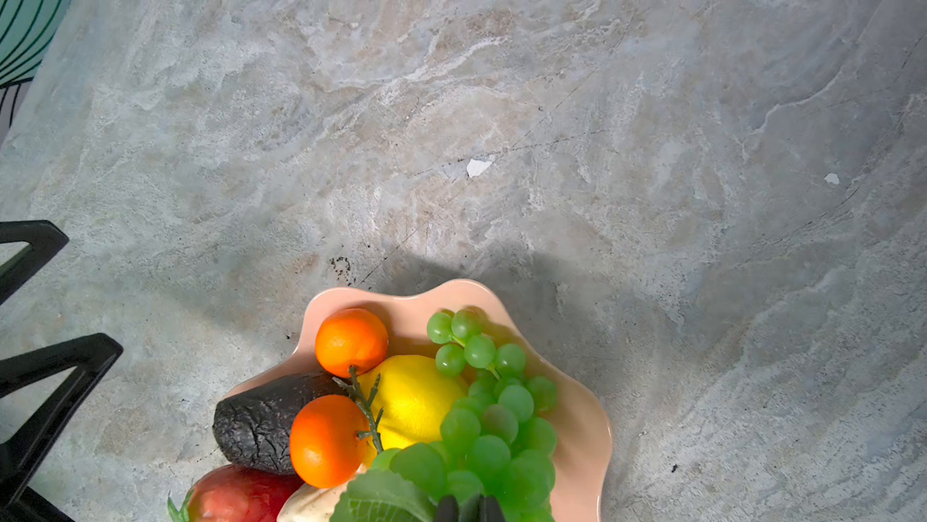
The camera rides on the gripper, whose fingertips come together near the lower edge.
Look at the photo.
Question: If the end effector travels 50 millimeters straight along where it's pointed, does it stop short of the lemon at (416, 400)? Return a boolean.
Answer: true

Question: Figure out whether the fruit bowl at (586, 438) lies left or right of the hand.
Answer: right

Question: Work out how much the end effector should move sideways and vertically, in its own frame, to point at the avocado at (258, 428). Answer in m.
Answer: left by 0.112 meters / down by 0.053 meters

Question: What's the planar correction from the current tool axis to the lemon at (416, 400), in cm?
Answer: left by 2.6 centimeters / down by 4.4 centimeters

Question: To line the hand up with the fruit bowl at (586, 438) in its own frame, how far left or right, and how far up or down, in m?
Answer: right by 0.067 meters / down by 0.057 meters

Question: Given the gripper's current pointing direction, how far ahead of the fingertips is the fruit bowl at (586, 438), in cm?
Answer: 8.1 centimeters

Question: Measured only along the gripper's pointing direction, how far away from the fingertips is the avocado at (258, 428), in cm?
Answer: 8.6 centimeters

